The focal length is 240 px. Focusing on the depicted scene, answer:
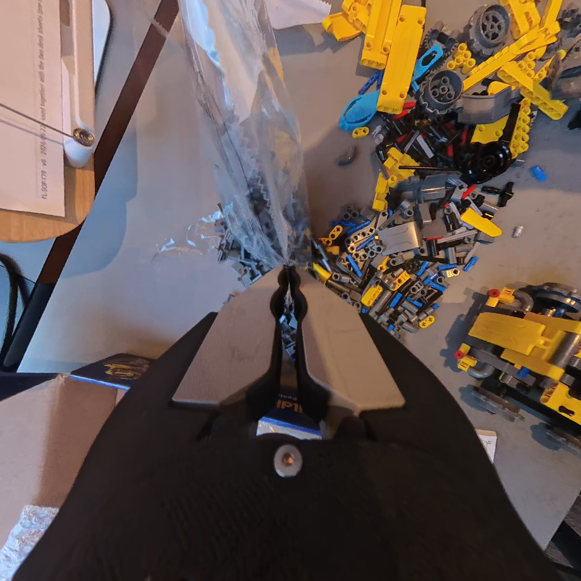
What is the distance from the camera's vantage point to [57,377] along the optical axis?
0.204m

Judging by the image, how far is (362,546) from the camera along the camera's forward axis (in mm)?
40

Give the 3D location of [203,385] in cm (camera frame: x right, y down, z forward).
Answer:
(-2.5, 2.7, 6.9)

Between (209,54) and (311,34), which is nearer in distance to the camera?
(209,54)

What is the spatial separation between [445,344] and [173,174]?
0.327 metres

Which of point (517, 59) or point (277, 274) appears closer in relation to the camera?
point (277, 274)

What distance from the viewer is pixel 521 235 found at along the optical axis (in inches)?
9.43

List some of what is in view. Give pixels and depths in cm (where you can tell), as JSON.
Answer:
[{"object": "partly built yellow vehicle", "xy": [528, 352], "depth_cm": 17.1}, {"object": "cardboard box", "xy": [56, 440], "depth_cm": 21.1}, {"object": "printed sheet", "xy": [31, 109], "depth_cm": 16.0}, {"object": "clear plastic bag", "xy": [245, 141]}]

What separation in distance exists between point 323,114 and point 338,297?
225 millimetres

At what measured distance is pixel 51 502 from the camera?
216 mm

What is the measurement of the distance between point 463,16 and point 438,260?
232 millimetres

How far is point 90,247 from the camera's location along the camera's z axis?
25.5cm

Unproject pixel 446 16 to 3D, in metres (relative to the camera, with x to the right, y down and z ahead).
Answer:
(0.148, -0.261, 0.232)

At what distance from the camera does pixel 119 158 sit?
25.0 centimetres

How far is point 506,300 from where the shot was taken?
8.63 inches

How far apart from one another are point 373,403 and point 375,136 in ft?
0.844

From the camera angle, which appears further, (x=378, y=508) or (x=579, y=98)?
(x=579, y=98)

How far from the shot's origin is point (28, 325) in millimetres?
265
